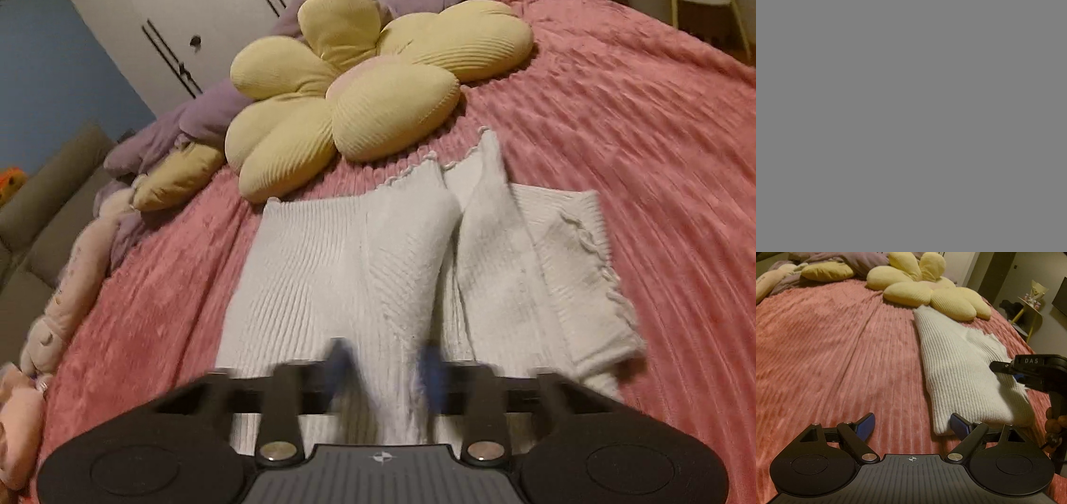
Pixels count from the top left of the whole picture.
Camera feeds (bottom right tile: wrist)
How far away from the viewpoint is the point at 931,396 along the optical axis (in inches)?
7.25

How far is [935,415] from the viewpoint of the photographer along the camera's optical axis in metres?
0.159

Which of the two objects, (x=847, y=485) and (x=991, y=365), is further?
(x=991, y=365)

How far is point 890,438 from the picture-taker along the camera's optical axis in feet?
0.507

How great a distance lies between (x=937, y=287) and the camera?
1.691 ft

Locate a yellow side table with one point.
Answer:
[1032, 308]

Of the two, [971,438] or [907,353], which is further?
[907,353]

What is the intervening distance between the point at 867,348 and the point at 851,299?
10.55 inches

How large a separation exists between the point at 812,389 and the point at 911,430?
145mm

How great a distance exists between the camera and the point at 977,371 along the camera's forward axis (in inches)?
7.70

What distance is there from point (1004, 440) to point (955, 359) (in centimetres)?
15.0

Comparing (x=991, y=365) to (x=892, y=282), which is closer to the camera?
(x=991, y=365)

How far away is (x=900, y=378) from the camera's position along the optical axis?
0.214 meters

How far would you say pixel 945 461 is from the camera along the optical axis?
0.196 feet

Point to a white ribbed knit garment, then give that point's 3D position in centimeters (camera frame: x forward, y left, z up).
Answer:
(958, 368), at (19.1, -6.3, 1.6)

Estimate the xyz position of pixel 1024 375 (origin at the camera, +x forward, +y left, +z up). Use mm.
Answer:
(177, -177, 6)

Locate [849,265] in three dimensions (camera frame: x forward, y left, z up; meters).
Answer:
(0.499, 0.304, 0.563)

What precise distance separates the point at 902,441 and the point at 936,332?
0.600 ft

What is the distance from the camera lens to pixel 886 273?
1.446 ft

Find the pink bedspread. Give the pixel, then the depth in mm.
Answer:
[833,349], 231 mm
